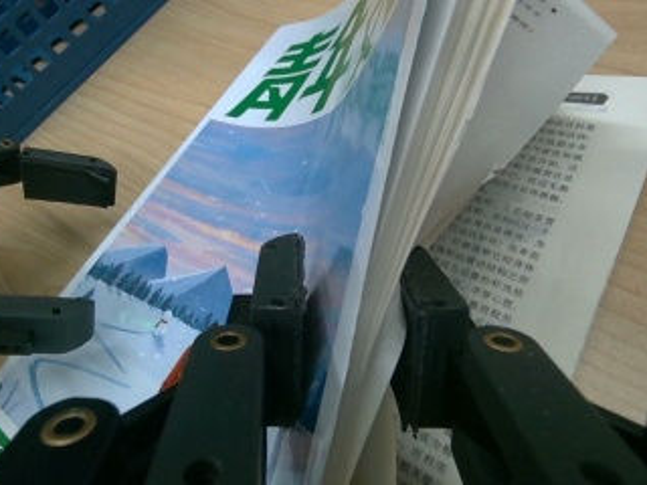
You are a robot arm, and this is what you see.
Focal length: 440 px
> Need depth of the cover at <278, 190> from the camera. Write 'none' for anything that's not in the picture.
Estimated at 19.2 centimetres.
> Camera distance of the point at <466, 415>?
7.1 centimetres from the camera.
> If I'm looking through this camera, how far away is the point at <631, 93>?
It's roughly 18.5 centimetres from the lens.
